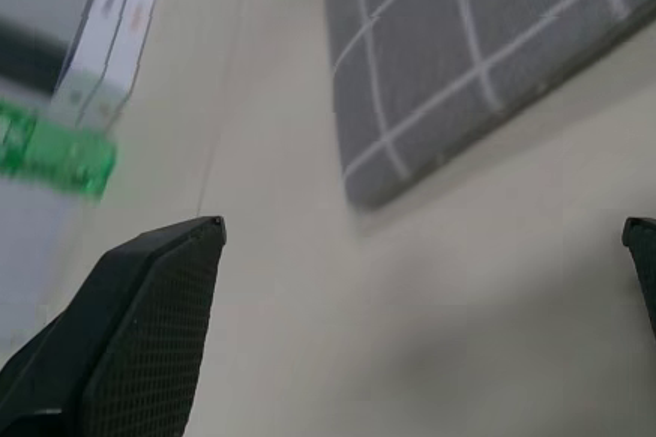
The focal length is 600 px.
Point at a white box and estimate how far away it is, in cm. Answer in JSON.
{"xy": [89, 53], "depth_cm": 52.3}
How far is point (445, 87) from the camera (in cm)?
14.7
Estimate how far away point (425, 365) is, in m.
0.132
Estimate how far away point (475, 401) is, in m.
0.118
